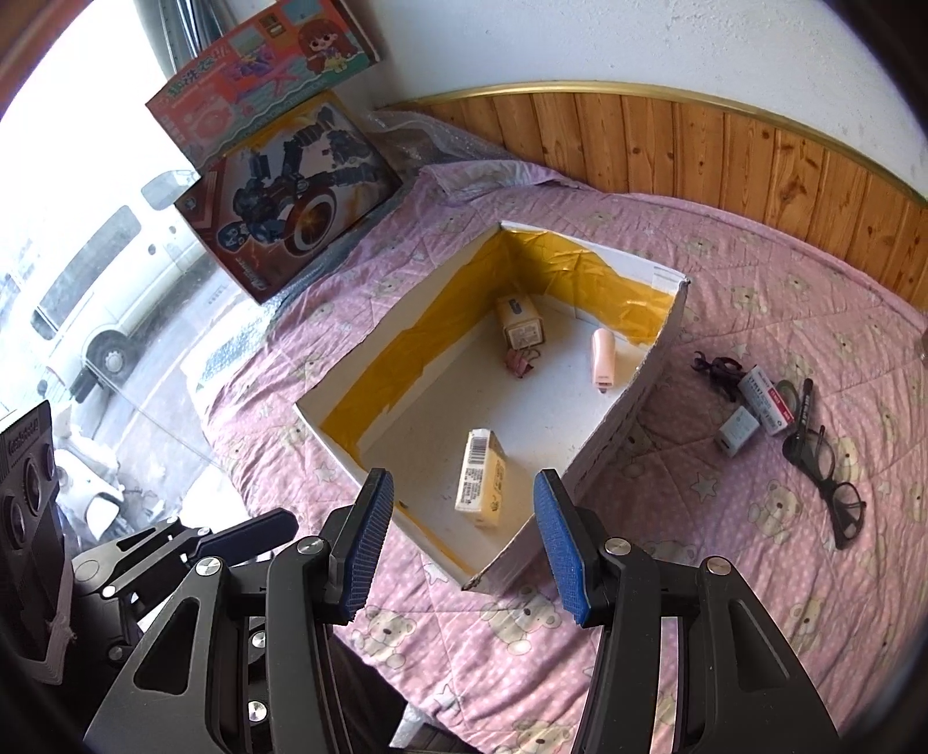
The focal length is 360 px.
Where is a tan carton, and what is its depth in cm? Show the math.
Location: (521, 319)
Opposite edges: (511, 295), (530, 347)
Size in the image = √((530 - 511)² + (347 - 295)²) = 55 px
True size ≈ 6.4 cm
Depth = focal length × true size / size in the image = 360 × 6.4 / 55 = 41.9 cm
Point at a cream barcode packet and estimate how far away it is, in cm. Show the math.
Location: (482, 479)
Opposite edges: (476, 522), (489, 430)
Size in the image = √((489 - 476)² + (522 - 430)²) = 93 px
True size ≈ 7.8 cm
Depth = focal length × true size / size in the image = 360 × 7.8 / 93 = 30.2 cm
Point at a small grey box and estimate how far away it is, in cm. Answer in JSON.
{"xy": [738, 431], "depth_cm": 26.3}
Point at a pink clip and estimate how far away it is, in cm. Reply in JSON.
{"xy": [521, 363], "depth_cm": 39.6}
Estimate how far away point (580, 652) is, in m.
0.218
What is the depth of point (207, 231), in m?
0.558
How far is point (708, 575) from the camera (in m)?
0.060
